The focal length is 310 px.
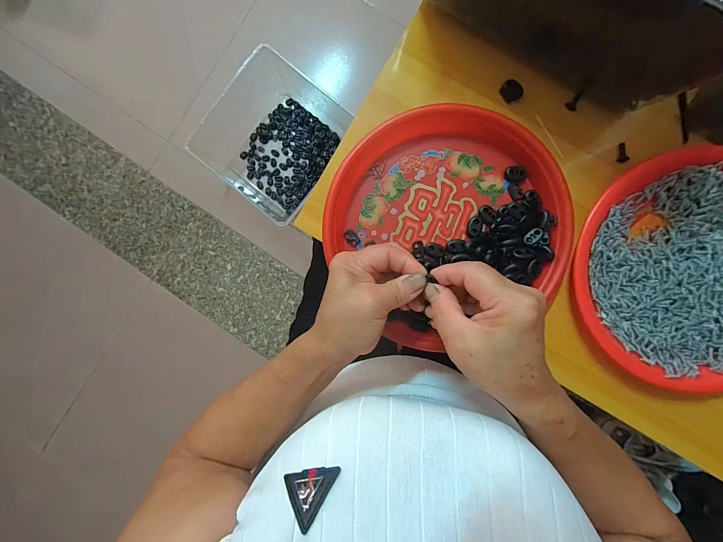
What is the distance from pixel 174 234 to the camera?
87.2 centimetres

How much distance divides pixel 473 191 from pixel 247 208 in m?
0.72

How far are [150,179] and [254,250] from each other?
368 millimetres

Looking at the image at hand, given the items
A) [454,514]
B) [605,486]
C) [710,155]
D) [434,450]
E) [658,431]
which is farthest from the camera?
[658,431]

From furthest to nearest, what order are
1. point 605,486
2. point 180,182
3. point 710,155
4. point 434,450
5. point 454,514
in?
point 180,182, point 710,155, point 605,486, point 434,450, point 454,514

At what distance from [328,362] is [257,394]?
7.7cm

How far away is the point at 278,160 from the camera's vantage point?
0.85 meters

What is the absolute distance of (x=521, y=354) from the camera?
19.6 centimetres

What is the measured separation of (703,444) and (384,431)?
388mm

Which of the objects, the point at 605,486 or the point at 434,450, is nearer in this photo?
the point at 434,450

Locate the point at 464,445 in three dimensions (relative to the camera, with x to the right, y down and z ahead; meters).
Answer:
(0.071, 0.120, 0.212)

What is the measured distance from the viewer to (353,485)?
18.9 cm

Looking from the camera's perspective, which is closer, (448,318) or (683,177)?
(448,318)

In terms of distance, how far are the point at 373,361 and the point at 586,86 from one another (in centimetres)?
36.4

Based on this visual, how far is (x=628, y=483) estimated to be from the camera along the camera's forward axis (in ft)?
0.80

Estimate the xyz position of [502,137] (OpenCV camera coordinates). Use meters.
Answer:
(0.140, -0.133, 0.307)

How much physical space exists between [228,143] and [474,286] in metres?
0.86

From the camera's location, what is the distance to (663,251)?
0.31m

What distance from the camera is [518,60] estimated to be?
0.32m

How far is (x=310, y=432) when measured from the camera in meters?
0.23

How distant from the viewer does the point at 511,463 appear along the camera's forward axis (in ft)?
0.67

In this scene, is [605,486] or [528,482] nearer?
[528,482]

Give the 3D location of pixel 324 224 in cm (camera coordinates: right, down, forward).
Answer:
(-3.7, -4.7, 31.1)
